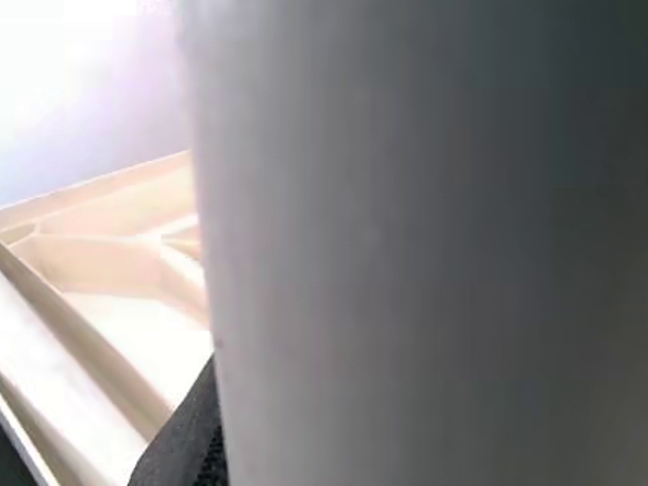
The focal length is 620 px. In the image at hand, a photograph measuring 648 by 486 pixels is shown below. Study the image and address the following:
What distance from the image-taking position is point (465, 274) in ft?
0.154

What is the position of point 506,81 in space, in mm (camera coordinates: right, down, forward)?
(13, -11, 42)

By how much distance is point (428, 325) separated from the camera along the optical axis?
0.049m

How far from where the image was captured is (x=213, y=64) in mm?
51

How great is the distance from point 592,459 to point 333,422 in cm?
2.3

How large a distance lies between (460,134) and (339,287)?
0.051ft

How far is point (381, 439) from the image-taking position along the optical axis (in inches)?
2.11

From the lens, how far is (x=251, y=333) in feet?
0.187

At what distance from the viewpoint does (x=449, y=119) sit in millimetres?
44

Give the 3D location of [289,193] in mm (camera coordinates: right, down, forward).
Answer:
(-3, -4, 50)

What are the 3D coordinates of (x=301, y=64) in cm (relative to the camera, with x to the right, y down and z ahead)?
(-0.2, -1.3, 4.6)

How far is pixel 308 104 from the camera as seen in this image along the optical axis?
0.047 metres

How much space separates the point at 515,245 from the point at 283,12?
2.4cm

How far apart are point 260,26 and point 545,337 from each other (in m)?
0.033

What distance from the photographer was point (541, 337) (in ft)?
0.156

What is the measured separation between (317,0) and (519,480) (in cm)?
4.3

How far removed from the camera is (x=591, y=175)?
0.043 metres
